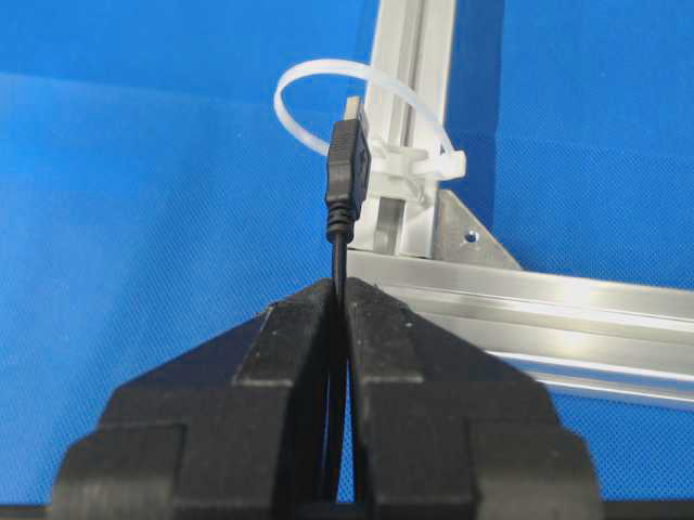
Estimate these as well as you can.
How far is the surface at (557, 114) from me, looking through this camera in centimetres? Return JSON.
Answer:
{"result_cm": 28.3}
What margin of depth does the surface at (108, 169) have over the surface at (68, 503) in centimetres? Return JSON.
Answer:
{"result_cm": 20.7}
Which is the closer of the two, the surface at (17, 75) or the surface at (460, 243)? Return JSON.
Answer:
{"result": "surface at (460, 243)"}
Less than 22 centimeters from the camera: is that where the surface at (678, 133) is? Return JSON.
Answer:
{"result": false}
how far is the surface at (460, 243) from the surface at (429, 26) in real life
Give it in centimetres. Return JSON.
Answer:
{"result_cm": 9.4}
